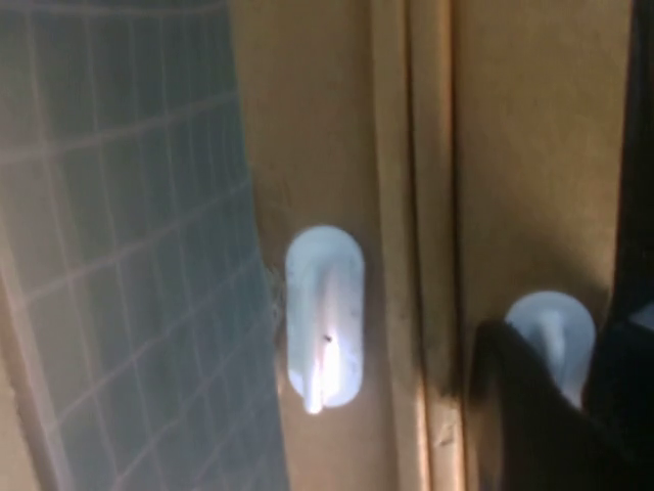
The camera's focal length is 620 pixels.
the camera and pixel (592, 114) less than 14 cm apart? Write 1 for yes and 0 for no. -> 1
